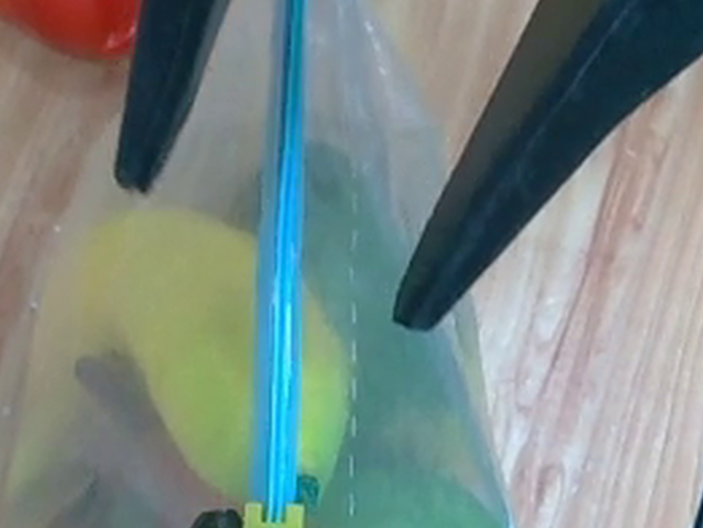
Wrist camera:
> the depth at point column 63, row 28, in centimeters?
36.8 cm.
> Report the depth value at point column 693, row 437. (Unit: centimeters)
39.8 cm.
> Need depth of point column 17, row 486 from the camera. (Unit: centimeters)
35.6 cm.
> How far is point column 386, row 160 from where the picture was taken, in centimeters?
40.2 cm.
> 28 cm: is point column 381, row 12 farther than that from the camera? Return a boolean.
True
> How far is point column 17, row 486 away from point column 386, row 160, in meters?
0.179 m.
